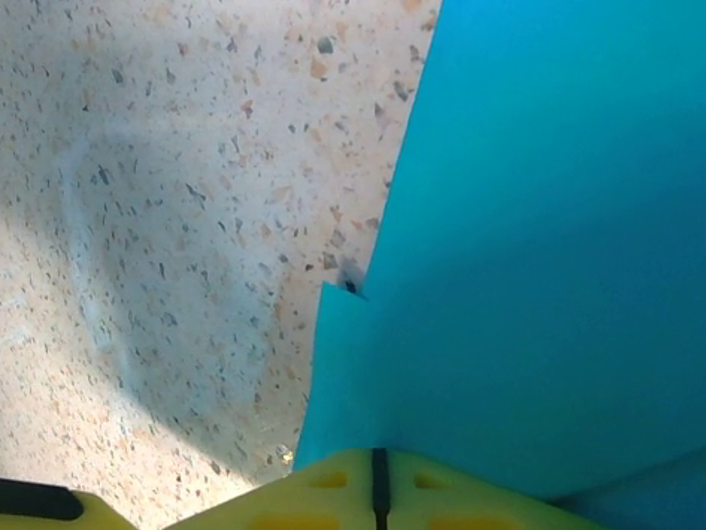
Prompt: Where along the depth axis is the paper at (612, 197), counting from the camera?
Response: 5.8 cm.

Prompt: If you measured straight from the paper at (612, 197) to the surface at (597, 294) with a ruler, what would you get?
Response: 1.1 cm.

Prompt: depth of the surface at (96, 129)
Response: 13.8 cm.

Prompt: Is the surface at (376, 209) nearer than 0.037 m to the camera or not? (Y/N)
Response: N.

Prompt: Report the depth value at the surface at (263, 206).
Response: 10.0 cm.

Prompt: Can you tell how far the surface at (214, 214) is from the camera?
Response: 11.2 cm.

